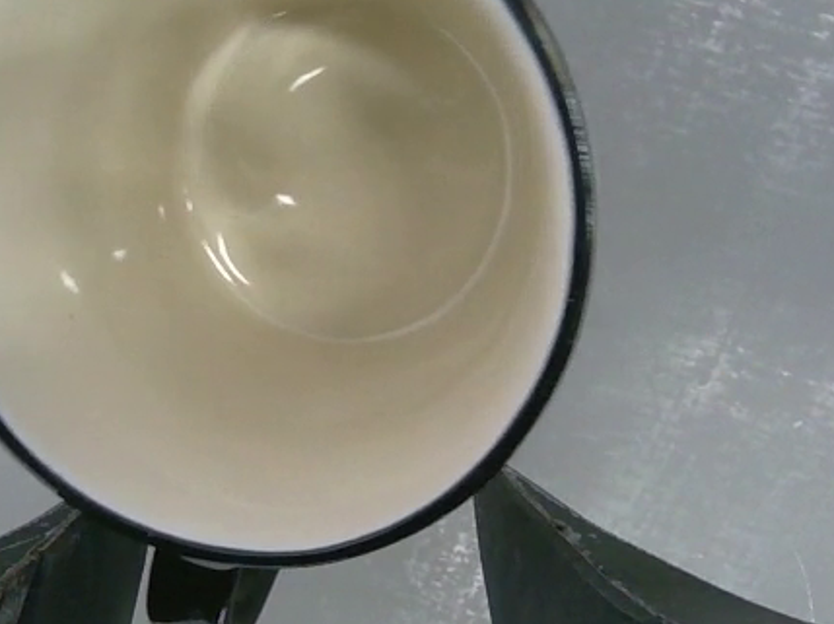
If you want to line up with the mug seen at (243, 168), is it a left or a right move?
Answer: left
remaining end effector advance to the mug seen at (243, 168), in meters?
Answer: 0.06
